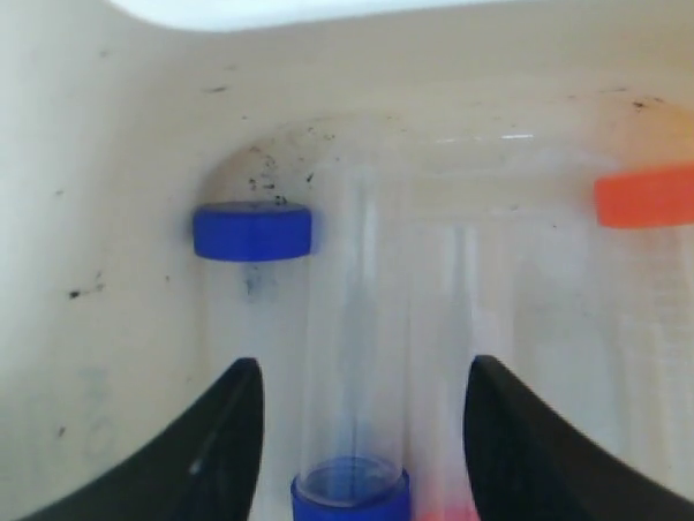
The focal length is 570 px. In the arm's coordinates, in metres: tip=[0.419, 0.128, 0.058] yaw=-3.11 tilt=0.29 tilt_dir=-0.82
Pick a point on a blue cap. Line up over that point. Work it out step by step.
Blue cap: pixel (244, 231)
Where the gripper would land: (395, 330)
Error right in the image ≈ -0.038 m
Error up in the image ≈ 0.030 m
Image right, in the arm's axes = (cos(yaw), sin(yaw)) = (cos(-3.11), sin(-3.11)) = (-1.000, -0.032)
Image up, in the arm's axes = (-sin(yaw), cos(yaw)) = (0.032, -1.000)
Move = error right × image right + error up × image up = -0.038 × (-1.000, -0.032) + 0.030 × (0.032, -1.000) = (0.039, -0.029) m
Target = tip + move = (0.419, 0.128) + (0.039, -0.029) = (0.458, 0.099) m
Length of the move = √(0.039² + (-0.029)²) = 0.049 m
Lined up already (within 0.02 m)? 0.049 ≥ 0.02, so no
